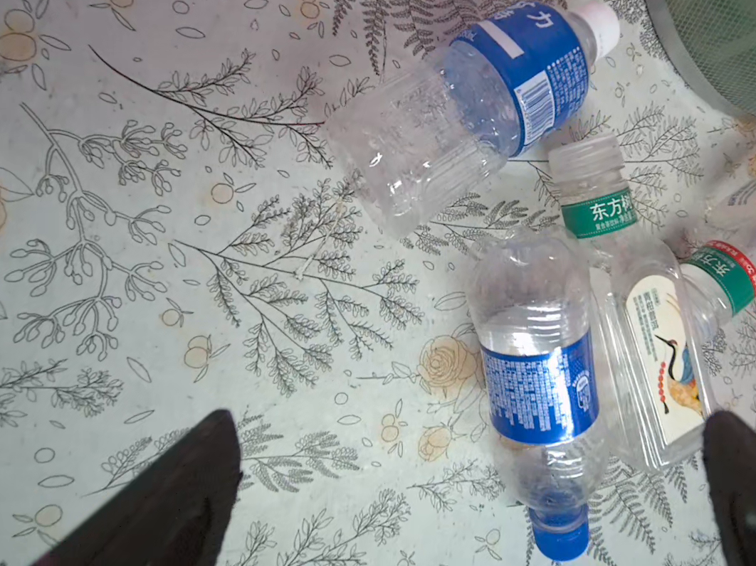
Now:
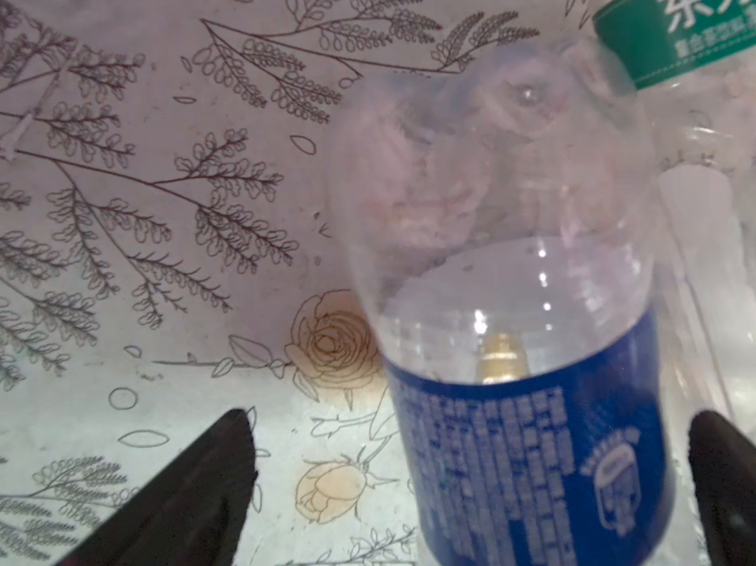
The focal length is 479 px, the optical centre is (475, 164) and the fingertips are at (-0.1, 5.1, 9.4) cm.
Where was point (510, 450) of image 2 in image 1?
[550, 379]
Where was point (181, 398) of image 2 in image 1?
[367, 396]
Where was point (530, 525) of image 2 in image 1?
[556, 408]
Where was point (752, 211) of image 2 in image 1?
[618, 288]
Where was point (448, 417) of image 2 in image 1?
[526, 369]
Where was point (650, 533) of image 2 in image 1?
[593, 412]
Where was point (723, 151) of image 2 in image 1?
[609, 264]
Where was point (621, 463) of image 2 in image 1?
[584, 383]
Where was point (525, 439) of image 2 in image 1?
[554, 373]
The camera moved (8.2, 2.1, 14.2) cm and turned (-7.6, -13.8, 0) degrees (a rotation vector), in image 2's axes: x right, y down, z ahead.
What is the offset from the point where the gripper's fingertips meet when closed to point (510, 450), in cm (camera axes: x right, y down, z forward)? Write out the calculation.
In image 1: (550, 379)
Lens distortion: small
Without the rotation = (550, 379) rotated by (7.6, 13.8, 0) degrees = (668, 318)
Shift in x = 668 - 510 = 158 px
Pixels from centre = 668 - 475 = 193 px
Depth = (focal length * move right - pixels from centre * move ahead) / shift = (479 * 8.2 - 193 * 14.2) / 158 = (3927.8 - 2740.6) / 158 = 1187.2 / 158 = 7.5 cm
Right of the camera: about 0.6 cm
Down from the camera: about 4.2 cm
Offset = (right, down, depth) - fingertips = (0.6, 4.2, 7.5) - (-0.1, 5.1, 9.4) = (0.7, -0.9, -1.9) cm
If I closed now, would that point be between the fingertips? maybe
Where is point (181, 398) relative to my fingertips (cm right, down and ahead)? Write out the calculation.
In image 1: (367, 396)
Lens distortion: small
Without the rotation = (367, 396) rotated by (7.6, 13.8, 0) degrees = (487, 317)
Shift in x = 487 - 181 = 306 px
Pixels from centre = 487 - 475 = 12 px
Depth = (focal length * move right - pixels from centre * move ahead) / shift = (479 * 8.2 - 12 * 14.2) / 306 = (3927.8 - 170.4) / 306 = 3757.4 / 306 = 12.3 cm
Right of the camera: about -7.5 cm
Down from the camera: about 5.6 cm
Offset = (right, down, depth) - fingertips = (-7.5, 5.6, 12.3) - (-0.1, 5.1, 9.4) = (-7.4, 0.5, 2.9) cm
If I closed now, would that point be between the fingertips? no
